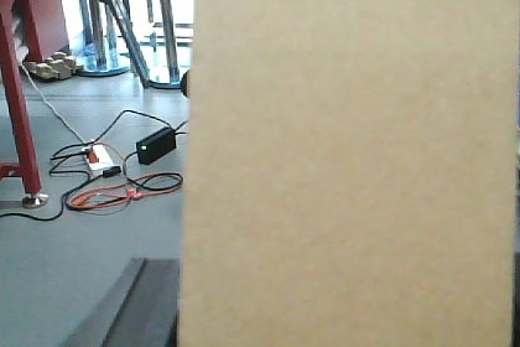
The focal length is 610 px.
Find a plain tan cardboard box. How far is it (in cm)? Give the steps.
Position in the image: (351, 150)
Edge pixels: (188, 143), (515, 153)
Span in the image = sqrt((515 - 188)**2 + (153 - 143)**2) = 327 px
Actual span ~ 4.5 cm
Distance = focal length * actual span / span in the image = 610 * 4.5 / 327 = 8.4 cm
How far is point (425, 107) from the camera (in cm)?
8.4
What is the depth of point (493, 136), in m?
0.085
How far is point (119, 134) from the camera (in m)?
2.526
